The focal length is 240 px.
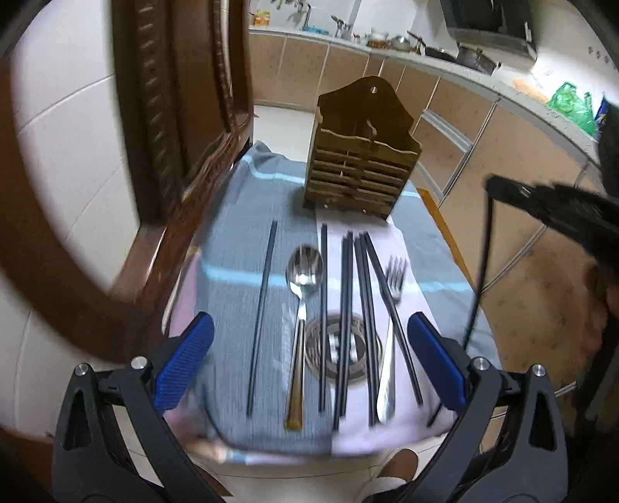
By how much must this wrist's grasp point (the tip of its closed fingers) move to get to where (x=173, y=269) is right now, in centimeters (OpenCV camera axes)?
(-10.5, -1.7, 3.0)

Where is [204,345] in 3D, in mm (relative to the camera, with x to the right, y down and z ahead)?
(-49, 46, 95)

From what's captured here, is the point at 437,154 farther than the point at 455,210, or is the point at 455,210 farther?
the point at 437,154

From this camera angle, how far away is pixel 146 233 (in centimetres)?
14.6

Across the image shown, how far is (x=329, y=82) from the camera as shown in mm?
1773

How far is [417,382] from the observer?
19.3 centimetres

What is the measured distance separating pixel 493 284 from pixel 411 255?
484 mm

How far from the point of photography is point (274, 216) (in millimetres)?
327

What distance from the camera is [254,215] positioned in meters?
0.32

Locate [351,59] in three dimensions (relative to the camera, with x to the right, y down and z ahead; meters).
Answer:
(0.365, -1.629, 1.591)

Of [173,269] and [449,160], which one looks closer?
[173,269]

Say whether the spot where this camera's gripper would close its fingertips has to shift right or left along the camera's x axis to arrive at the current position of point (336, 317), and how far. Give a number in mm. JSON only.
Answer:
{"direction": "right", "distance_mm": 28}

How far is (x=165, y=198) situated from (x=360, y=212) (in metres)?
0.28

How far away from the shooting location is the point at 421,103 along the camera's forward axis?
3.083 feet

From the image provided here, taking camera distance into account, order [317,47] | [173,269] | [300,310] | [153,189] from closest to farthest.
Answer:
[153,189] → [173,269] → [300,310] → [317,47]

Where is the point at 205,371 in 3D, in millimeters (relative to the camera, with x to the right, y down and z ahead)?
(-86, 104, 162)

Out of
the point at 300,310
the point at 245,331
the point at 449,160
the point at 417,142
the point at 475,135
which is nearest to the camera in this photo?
the point at 245,331

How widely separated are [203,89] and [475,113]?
0.88 meters

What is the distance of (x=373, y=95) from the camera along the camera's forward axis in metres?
0.27

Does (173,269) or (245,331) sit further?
(245,331)

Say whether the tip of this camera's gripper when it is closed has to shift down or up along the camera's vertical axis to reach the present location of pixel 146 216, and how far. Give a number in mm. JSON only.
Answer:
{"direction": "up", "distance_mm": 56}

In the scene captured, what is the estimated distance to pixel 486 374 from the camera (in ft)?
0.18

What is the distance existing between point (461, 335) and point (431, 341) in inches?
8.26

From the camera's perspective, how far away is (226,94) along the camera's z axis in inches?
9.02

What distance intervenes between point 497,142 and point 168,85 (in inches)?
33.09

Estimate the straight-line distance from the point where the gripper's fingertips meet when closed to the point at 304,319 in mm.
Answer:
111

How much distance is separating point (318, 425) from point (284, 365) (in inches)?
2.55
